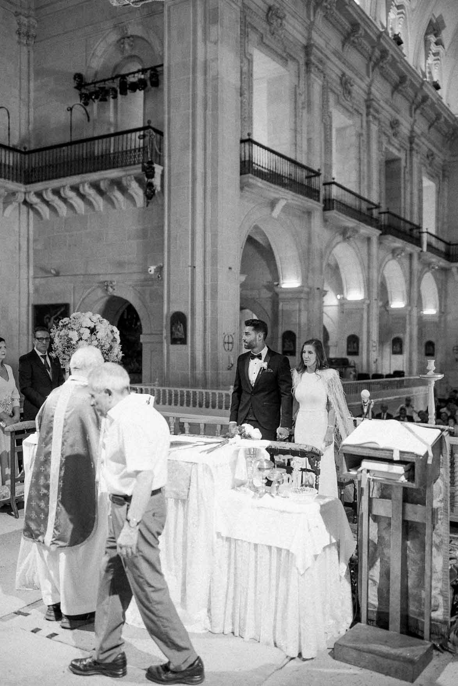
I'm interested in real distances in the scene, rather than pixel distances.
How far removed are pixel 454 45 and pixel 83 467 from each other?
30845mm

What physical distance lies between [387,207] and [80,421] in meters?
23.9

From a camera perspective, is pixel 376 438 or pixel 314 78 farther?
pixel 314 78

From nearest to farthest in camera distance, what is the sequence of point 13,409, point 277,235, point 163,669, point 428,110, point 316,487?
point 163,669 < point 316,487 < point 13,409 < point 277,235 < point 428,110

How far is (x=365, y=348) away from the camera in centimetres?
2266

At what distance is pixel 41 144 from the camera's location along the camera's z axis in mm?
17672

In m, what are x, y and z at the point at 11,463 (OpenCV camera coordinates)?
(-2.19, 1.21, 6.79)

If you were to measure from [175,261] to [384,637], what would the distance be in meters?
11.8

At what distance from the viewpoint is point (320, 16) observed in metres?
19.2

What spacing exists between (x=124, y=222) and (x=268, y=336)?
19.0ft

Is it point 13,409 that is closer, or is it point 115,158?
point 13,409

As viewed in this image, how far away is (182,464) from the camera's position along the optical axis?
434cm

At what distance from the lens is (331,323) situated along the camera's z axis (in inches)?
1107

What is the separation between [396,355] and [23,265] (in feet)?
49.7

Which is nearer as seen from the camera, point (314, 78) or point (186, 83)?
point (186, 83)

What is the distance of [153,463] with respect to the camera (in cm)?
342

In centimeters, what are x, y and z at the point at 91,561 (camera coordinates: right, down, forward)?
(-90, 144, 444)

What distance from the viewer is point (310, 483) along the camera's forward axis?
4375 millimetres

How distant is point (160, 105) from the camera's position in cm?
1597

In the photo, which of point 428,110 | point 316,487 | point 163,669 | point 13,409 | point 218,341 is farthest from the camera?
point 428,110

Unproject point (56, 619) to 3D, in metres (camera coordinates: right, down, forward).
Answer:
(-1.13, 1.81, 4.43)

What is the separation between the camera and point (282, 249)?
61.4 feet

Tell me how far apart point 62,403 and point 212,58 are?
40.7ft
